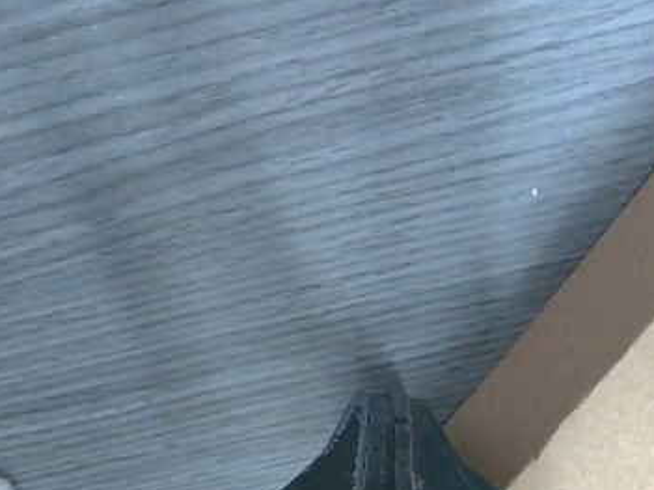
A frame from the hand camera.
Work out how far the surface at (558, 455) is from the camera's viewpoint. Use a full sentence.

The depth of the surface at (558, 455) is 120 millimetres.

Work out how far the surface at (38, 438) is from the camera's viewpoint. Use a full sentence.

The depth of the surface at (38, 438) is 159 millimetres.

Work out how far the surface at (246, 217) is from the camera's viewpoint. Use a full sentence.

The depth of the surface at (246, 217) is 142 millimetres.

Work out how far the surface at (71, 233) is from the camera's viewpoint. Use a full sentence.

The depth of the surface at (71, 233) is 145 millimetres.

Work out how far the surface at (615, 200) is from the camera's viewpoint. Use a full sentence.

The depth of the surface at (615, 200) is 137 millimetres.

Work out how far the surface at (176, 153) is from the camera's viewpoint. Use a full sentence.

The depth of the surface at (176, 153) is 139 millimetres.

